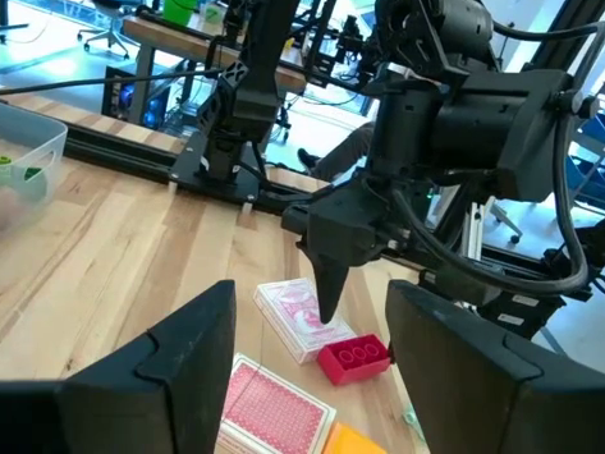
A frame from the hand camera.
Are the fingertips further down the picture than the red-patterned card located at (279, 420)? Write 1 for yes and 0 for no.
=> 0
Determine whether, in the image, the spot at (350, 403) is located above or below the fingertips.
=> below
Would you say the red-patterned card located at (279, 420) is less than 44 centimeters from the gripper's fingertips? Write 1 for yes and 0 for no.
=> 1
